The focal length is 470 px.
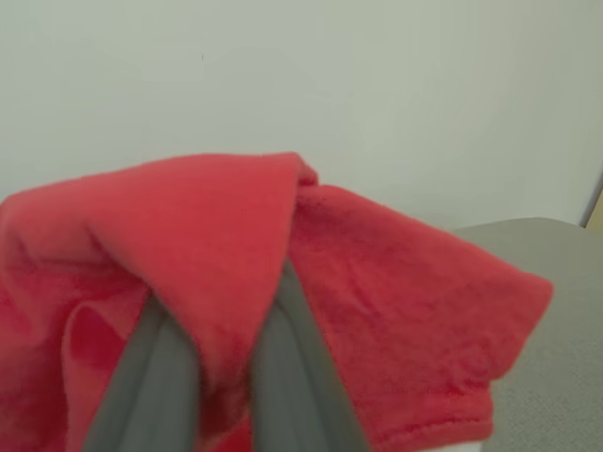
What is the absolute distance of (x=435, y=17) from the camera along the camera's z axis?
67.6 cm

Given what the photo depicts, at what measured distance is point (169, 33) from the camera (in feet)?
1.54

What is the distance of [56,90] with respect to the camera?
0.42 m

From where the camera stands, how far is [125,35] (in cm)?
44.2

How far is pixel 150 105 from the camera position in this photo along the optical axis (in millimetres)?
491

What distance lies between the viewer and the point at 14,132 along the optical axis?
417mm

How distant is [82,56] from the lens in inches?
16.72

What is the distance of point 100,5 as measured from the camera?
1.361 feet

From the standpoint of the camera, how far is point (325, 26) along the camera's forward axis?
0.58 meters
